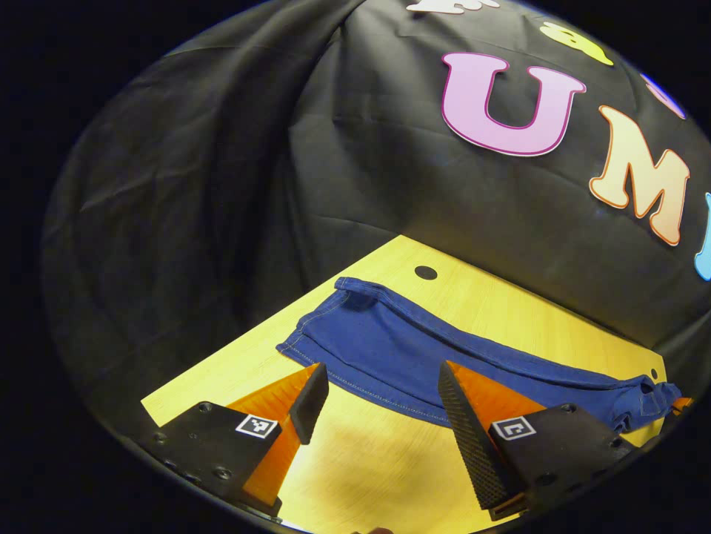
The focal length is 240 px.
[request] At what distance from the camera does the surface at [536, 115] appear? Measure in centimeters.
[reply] 24.8
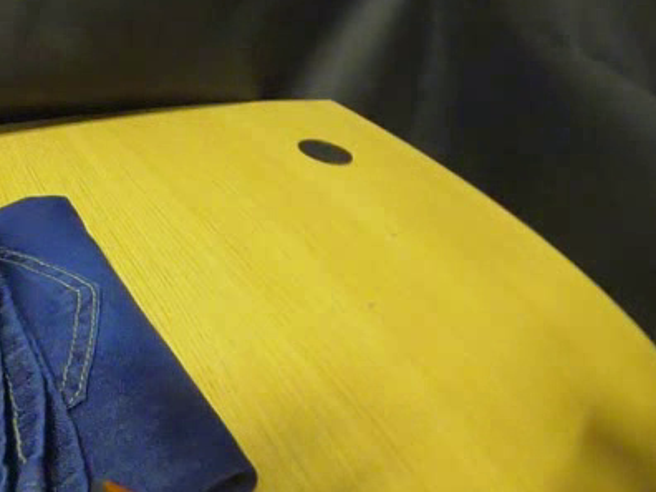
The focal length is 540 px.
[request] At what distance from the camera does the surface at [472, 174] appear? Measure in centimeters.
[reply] 92.1
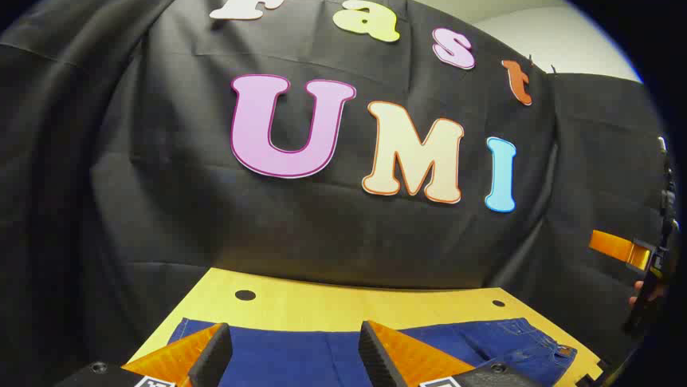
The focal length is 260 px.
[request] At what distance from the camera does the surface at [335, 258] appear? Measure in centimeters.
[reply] 69.8
